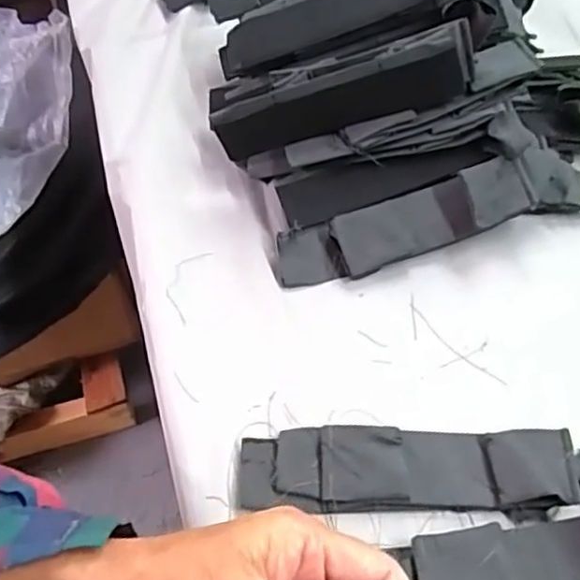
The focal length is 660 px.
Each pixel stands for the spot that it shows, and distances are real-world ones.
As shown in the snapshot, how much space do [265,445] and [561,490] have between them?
0.176m

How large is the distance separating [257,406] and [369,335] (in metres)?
0.094

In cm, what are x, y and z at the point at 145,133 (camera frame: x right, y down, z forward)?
(-13.0, -14.1, 59.0)

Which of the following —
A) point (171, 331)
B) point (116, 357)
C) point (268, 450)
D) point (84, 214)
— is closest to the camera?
point (268, 450)

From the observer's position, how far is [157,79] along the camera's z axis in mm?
632

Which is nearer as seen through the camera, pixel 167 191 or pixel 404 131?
pixel 404 131

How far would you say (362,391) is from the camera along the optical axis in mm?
447

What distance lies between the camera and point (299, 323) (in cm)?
48.1

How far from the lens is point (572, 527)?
37.7cm

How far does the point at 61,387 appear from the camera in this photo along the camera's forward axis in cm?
116.8

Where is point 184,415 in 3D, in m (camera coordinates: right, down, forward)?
(-0.070, 0.083, 0.444)

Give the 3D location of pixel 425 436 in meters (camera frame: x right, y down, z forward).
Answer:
(0.085, 0.092, 0.421)

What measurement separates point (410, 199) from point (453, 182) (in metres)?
0.036

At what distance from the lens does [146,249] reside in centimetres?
51.7

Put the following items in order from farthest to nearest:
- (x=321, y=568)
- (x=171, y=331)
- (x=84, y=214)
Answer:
(x=84, y=214) → (x=171, y=331) → (x=321, y=568)

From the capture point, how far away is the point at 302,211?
0.502 meters

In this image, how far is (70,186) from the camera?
2.790 feet

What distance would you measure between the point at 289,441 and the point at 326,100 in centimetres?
24.4

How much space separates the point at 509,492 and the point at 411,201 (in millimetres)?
222

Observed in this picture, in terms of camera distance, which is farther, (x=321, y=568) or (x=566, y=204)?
(x=566, y=204)

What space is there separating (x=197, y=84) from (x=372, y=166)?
0.717 feet

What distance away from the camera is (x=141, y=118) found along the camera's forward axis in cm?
60.1
